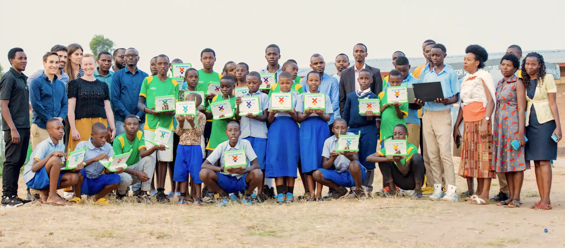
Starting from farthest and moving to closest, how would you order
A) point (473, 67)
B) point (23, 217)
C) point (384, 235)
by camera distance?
1. point (473, 67)
2. point (23, 217)
3. point (384, 235)

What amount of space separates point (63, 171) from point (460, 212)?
200 inches

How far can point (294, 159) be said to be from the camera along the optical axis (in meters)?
7.24

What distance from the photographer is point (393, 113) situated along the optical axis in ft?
24.2

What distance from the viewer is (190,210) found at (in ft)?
21.2

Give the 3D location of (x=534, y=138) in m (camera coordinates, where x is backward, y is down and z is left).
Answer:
(-6.30, 0.18, -3.06)

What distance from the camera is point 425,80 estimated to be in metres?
7.44

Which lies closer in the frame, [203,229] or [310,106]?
[203,229]

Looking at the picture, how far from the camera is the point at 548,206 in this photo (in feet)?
20.5

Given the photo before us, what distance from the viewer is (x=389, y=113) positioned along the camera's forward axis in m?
7.39

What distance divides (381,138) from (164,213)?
3.25 meters

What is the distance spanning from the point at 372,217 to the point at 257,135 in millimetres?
2300

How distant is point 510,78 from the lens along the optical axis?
21.5 ft

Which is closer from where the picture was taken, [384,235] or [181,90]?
[384,235]

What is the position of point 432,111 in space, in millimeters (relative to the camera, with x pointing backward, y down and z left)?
(-7227, -179, -2088)

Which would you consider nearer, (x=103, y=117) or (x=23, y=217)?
(x=23, y=217)

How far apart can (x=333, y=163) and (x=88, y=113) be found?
11.8 ft

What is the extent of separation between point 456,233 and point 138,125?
15.1 ft

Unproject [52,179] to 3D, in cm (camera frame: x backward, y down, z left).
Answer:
(-670, 72, 297)

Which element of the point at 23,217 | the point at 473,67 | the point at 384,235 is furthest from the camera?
the point at 473,67

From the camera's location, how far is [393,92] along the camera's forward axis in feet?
23.3

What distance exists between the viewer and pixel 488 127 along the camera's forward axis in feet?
21.7

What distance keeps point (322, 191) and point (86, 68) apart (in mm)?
4546
